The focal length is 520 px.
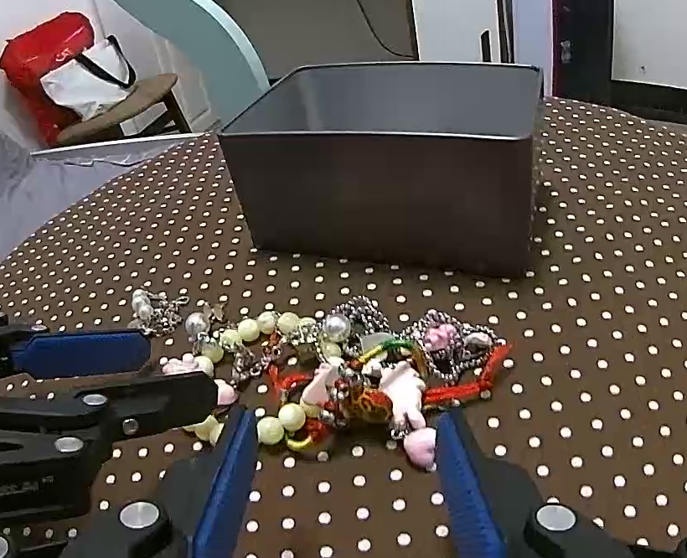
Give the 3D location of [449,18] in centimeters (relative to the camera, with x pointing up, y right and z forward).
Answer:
(77.5, 31.2, 138.3)

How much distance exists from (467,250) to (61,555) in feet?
0.63

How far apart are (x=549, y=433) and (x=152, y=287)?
0.663 feet

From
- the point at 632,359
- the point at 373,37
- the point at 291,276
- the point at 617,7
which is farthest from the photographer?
the point at 373,37

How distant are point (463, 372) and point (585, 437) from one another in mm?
50

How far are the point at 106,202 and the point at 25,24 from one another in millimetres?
1650

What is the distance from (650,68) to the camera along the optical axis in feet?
5.75

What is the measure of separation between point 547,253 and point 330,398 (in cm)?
12.8

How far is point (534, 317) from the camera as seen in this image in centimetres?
20.0

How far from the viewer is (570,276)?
8.46 inches

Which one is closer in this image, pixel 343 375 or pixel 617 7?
pixel 343 375

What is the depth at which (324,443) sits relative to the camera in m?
0.17

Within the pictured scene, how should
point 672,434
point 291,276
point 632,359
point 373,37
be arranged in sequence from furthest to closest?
point 373,37 → point 291,276 → point 632,359 → point 672,434

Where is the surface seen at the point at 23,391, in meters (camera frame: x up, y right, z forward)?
(-0.053, -0.154, 0.213)

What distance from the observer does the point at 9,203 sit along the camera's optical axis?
2.801ft

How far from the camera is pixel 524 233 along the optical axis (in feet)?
0.67

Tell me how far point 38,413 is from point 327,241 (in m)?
0.16

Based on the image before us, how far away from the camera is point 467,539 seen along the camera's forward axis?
8.1cm

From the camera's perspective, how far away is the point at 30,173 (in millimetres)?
944

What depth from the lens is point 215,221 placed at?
298 millimetres

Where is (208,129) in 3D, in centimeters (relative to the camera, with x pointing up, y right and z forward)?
(67.7, -61.0, 223.1)

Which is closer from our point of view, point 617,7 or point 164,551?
point 164,551

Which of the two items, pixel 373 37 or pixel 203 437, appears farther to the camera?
pixel 373 37
